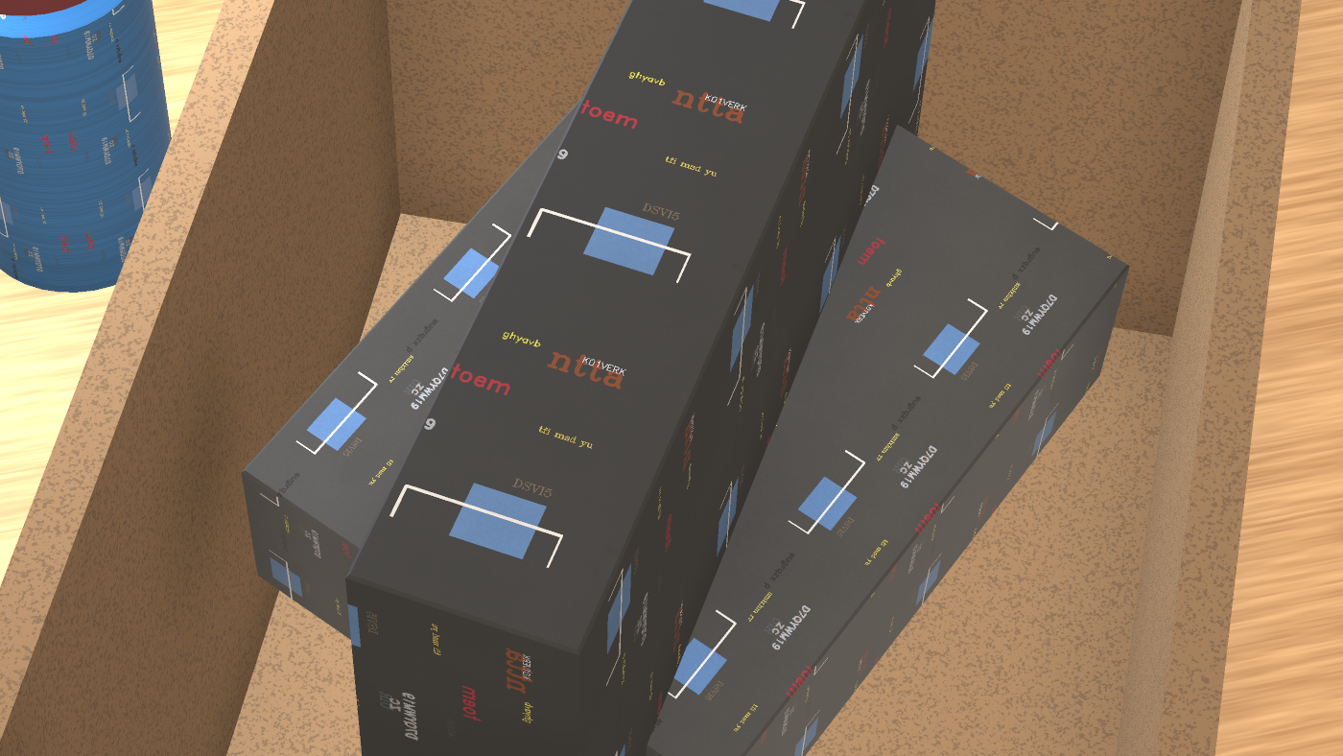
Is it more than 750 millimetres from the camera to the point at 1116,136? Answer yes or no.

Yes

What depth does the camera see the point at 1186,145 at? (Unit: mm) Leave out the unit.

1123

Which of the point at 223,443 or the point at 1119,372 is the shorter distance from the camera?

point at 223,443

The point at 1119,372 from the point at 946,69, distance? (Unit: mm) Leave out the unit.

136

